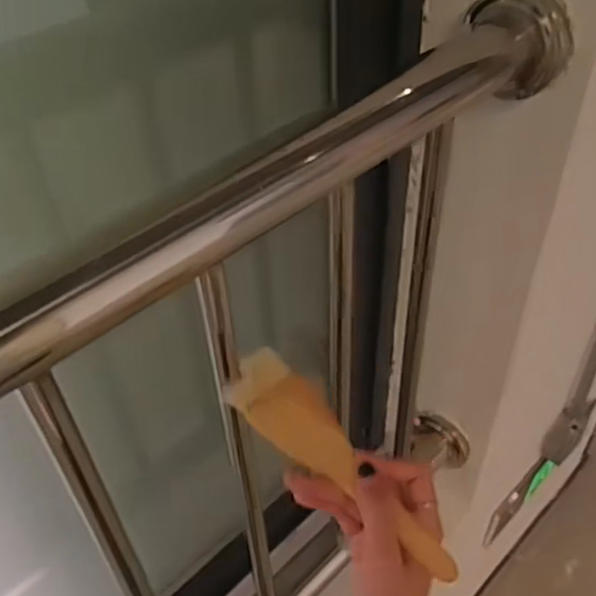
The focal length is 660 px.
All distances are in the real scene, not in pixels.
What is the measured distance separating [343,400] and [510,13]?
1.148 ft

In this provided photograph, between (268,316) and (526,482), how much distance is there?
598 millimetres

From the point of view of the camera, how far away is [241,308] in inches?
34.03

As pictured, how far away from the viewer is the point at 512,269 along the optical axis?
26.05 inches

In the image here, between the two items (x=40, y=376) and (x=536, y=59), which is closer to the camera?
(x=40, y=376)

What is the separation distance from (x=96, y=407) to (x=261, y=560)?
0.235m

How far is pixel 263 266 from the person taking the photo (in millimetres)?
817

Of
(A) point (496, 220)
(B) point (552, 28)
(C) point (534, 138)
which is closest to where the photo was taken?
(B) point (552, 28)

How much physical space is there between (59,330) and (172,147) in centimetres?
30.7

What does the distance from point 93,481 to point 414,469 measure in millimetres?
199

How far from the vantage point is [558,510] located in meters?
1.424

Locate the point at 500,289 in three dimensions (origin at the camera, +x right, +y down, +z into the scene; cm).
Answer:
(21.2, -0.8, 69.1)

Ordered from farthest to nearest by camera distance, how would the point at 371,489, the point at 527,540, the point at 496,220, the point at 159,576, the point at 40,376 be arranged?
the point at 527,540, the point at 159,576, the point at 496,220, the point at 371,489, the point at 40,376

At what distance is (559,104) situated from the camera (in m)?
0.532

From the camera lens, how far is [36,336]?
1.073ft

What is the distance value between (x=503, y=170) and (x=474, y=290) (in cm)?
16.5

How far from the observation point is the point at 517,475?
1.124 m

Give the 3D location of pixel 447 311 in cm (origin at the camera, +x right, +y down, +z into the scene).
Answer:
(17.4, 1.6, 76.6)

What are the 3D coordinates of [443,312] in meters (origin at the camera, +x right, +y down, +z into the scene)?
(0.170, 0.017, 0.772)

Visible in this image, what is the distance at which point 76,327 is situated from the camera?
33.8 cm

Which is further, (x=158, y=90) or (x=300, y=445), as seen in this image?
(x=158, y=90)

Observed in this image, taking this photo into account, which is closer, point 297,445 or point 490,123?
point 297,445

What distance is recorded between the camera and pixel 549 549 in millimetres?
1404
